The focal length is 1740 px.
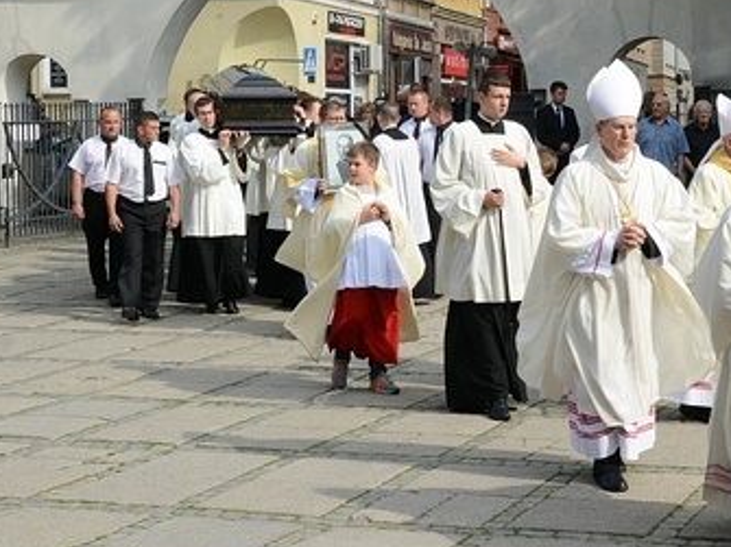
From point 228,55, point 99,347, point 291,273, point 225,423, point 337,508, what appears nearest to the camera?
point 337,508

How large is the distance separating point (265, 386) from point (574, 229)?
3795 millimetres

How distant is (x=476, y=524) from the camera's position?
7602 mm

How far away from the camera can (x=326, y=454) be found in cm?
929

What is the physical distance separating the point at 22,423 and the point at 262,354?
318cm

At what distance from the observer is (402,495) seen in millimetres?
8209

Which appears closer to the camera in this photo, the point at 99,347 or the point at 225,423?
the point at 225,423

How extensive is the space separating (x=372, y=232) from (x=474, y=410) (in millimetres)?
1494

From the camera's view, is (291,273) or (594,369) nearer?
(594,369)

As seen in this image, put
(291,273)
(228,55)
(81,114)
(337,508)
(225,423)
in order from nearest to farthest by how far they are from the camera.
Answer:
1. (337,508)
2. (225,423)
3. (291,273)
4. (81,114)
5. (228,55)

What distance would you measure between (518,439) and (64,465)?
244 cm

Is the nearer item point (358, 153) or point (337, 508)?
point (337, 508)

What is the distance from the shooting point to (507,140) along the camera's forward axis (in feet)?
37.0

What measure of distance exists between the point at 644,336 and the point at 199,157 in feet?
24.7

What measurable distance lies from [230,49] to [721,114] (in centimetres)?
3106

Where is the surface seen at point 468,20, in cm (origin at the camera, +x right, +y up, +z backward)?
(349, 865, -5924)

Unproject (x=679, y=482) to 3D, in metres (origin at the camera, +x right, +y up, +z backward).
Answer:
(1.51, -1.01, -8.36)

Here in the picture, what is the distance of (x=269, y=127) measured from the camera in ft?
55.1

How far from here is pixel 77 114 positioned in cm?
2302

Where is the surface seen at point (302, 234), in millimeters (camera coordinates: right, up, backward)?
(-480, 301, -13400)

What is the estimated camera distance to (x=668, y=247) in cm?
825

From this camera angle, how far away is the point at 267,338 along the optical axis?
556 inches

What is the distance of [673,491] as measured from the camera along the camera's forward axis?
8.16 meters
